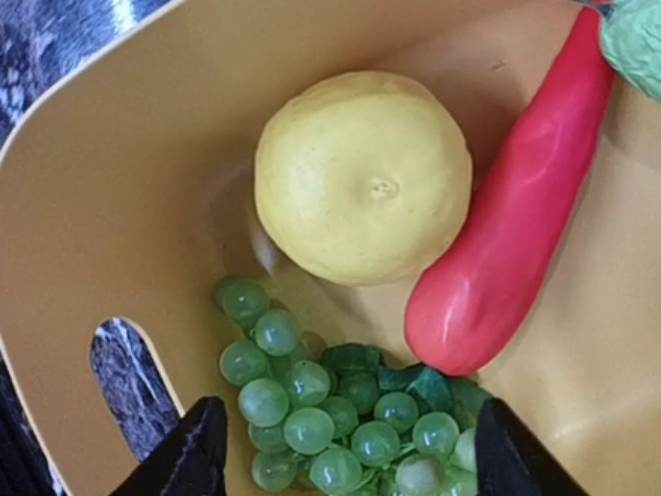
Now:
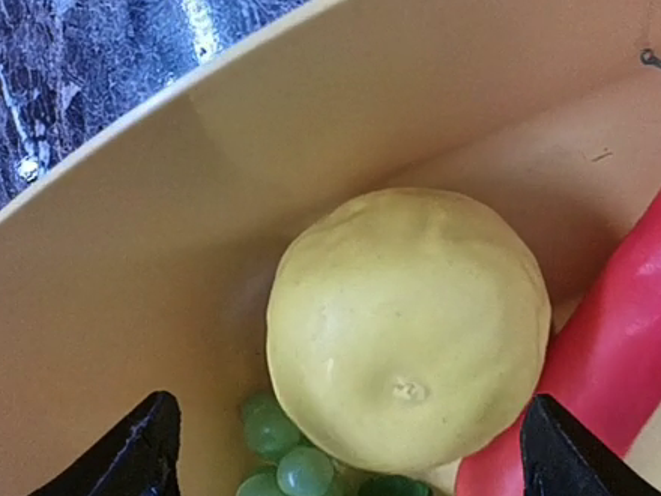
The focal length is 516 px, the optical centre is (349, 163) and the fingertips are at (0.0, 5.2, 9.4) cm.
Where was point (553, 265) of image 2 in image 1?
[471, 139]
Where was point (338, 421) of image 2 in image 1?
[327, 228]
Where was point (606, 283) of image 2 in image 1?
[508, 148]
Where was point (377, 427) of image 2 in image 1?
[360, 225]
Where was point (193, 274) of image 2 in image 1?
[179, 162]
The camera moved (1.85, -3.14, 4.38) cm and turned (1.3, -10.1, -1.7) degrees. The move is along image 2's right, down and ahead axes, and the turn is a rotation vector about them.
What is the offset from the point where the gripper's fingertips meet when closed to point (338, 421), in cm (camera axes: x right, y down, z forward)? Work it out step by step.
In image 1: (327, 228)
Lens distortion: too large to triangulate
Depth ≈ 10.2 cm
Right of the camera ≈ -0.2 cm
Down from the camera ≈ 5.6 cm
From the fingertips = (right, down, depth) - fingertips = (-0.2, 5.6, 10.2) - (0.0, 5.2, 9.4) = (-0.2, 0.4, 0.8) cm
Would closing now pinch that exact spot? maybe
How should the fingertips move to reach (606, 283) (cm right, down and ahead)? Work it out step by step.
In image 1: (508, 148)
Lens distortion: too large to triangulate
Depth ≈ 12.3 cm
Right of the camera ≈ 6.8 cm
Down from the camera ≈ 3.2 cm
From the fingertips = (right, down, depth) - fingertips = (6.8, 3.2, 12.3) - (0.0, 5.2, 9.4) = (6.8, -2.0, 2.9) cm
Would closing now pinch that exact spot? no
